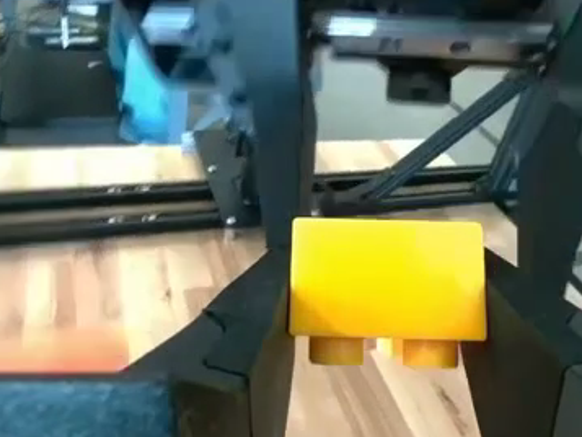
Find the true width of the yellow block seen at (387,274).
2.0 cm
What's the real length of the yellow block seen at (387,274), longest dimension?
3.3 cm
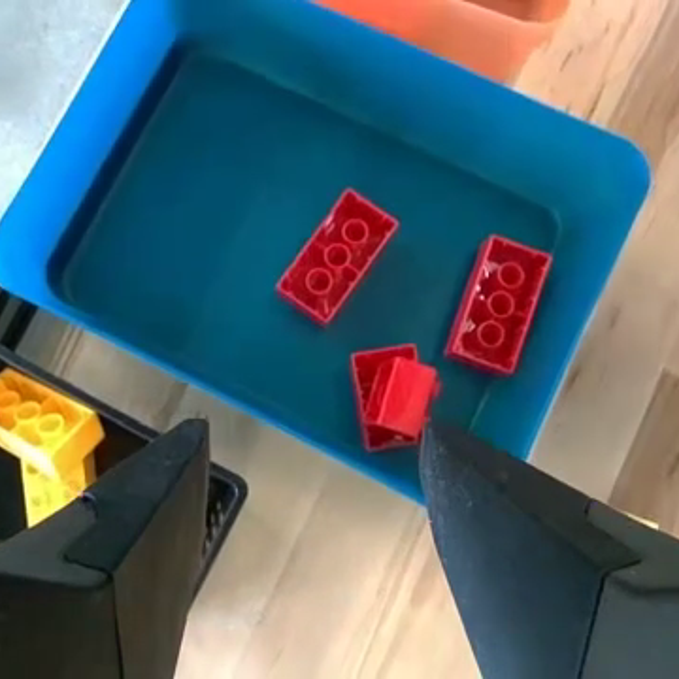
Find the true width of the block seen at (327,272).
3.5 cm
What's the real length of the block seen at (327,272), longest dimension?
6.6 cm
